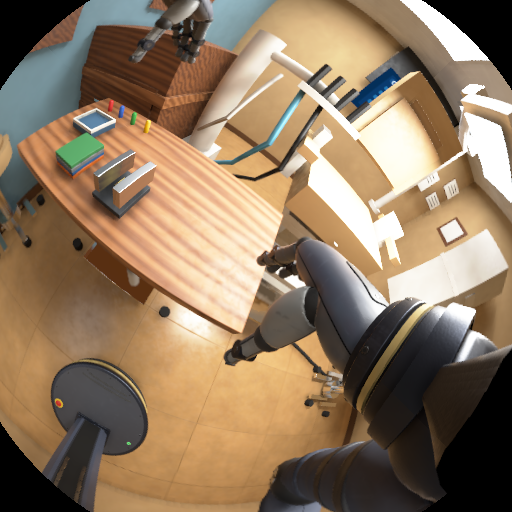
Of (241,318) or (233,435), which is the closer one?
(241,318)

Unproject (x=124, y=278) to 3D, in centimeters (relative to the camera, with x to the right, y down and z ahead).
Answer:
(-77.4, 13.2, 88.6)

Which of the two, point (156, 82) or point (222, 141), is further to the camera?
point (222, 141)

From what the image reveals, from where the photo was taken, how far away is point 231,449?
0.795 m

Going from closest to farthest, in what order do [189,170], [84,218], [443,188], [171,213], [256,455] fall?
[84,218] < [171,213] < [189,170] < [256,455] < [443,188]

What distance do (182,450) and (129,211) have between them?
4.649ft

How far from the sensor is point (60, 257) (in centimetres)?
70.9

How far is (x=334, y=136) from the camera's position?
205.5 cm

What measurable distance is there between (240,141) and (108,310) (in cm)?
270.2

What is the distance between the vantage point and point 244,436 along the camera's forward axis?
898 mm

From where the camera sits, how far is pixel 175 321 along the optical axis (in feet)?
3.477

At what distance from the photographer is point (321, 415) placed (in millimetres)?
1312

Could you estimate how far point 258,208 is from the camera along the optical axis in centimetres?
69.3

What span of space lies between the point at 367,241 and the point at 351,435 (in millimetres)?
2404

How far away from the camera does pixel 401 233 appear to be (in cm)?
95.6

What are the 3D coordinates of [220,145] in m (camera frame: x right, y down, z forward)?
(-0.469, -1.460, 2.099)

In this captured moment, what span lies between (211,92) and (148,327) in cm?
153.4

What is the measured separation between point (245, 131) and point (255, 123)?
21.5 cm

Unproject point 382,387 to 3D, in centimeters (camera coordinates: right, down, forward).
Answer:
(4.1, 4.3, 3.9)

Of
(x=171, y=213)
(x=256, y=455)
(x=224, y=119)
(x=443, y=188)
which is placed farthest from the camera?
(x=443, y=188)

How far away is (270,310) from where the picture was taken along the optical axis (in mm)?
109

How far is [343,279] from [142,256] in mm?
434

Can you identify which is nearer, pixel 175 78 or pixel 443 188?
pixel 175 78
